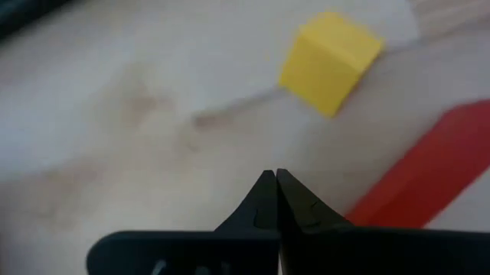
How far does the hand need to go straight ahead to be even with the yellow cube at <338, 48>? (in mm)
14mm

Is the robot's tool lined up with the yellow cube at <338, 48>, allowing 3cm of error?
No

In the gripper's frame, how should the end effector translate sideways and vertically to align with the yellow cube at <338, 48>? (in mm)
27mm to the right, then 55mm up

